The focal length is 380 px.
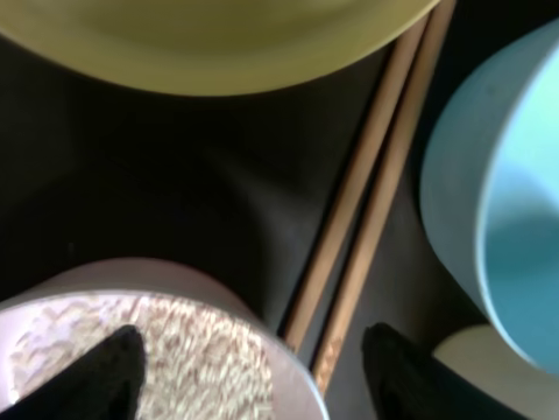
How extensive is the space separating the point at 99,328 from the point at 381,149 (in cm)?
11.2

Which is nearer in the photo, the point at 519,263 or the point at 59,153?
the point at 59,153

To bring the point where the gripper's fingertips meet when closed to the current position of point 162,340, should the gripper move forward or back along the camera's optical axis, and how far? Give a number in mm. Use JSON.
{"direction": "forward", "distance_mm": 25}

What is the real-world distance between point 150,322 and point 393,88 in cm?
11.0

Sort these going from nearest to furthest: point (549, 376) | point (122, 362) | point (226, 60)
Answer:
point (122, 362)
point (226, 60)
point (549, 376)

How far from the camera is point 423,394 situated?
0.067 m

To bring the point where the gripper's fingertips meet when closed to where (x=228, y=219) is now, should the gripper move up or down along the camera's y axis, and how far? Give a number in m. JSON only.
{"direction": "up", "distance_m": 0.030}

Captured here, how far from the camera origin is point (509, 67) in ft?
0.343

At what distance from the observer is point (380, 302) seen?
6.10 inches

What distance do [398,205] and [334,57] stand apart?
0.063 meters

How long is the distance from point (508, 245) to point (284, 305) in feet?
0.304

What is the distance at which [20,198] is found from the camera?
0.369ft

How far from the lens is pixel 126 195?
4.73 inches

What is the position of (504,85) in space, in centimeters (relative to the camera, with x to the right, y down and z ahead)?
(5.7, -3.2, 10.0)

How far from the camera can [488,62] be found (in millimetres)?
127

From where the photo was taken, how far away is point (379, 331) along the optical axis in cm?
8.9

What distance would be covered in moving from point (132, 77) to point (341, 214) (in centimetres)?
8.2

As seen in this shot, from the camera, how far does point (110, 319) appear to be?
0.114 meters

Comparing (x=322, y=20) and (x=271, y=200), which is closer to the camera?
(x=322, y=20)

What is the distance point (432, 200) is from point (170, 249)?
0.294 ft

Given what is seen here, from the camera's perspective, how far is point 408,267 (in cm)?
15.4

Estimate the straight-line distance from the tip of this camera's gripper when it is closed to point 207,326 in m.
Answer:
0.031

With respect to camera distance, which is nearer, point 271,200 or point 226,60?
point 226,60

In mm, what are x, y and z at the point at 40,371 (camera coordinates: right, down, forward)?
(-75, 51, 112)

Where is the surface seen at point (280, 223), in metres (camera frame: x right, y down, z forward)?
(0.000, 0.005, 0.136)

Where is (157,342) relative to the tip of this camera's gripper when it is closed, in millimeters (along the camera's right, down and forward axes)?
(-31, 9, 24)

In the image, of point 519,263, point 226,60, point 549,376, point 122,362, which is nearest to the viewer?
point 122,362
